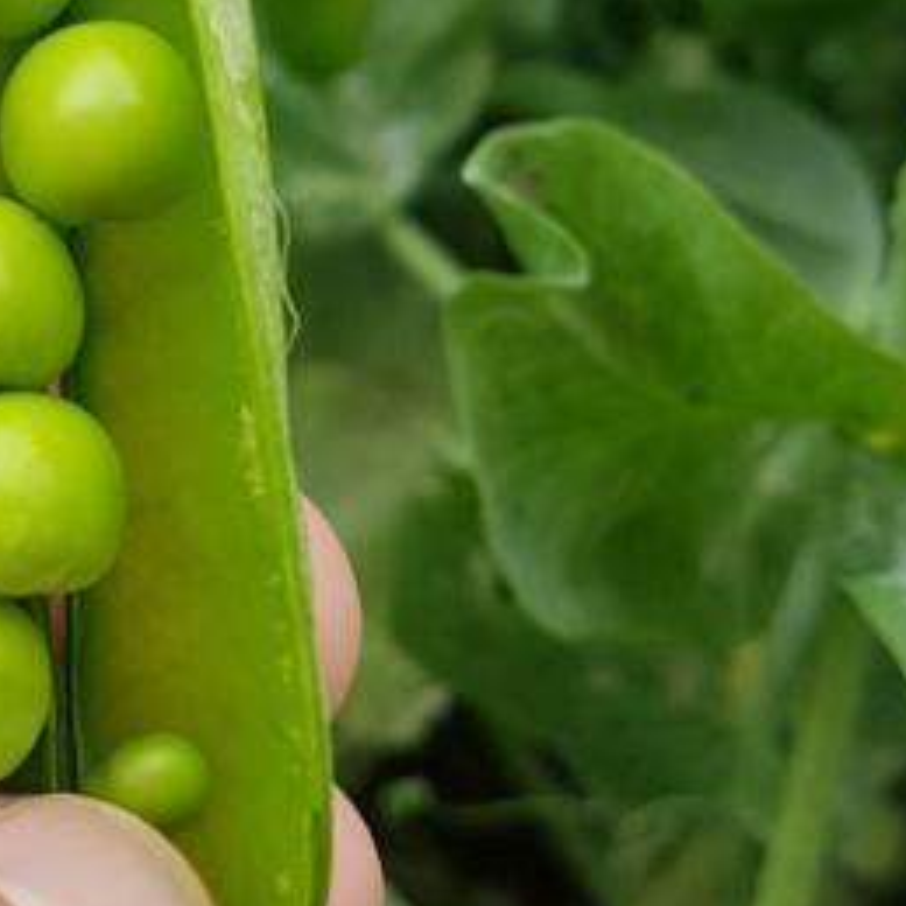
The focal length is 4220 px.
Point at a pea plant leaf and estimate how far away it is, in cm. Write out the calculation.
Position in the image: (659, 390)
Edges: (519, 131), (750, 620)
Size in pixels = √((750 - 519)² + (620 - 131)²) = 541 px
Real size ≈ 2.7 cm
Distance from the camera = focal length × real size / size in pixels = 4220 × 2.7 / 541 = 21.1 cm
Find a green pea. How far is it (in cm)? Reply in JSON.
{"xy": [26, 494], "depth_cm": 18.0}
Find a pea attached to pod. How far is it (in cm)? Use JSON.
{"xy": [50, 50], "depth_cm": 18.4}
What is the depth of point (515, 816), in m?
0.276
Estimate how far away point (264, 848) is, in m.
0.185
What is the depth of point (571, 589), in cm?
22.2
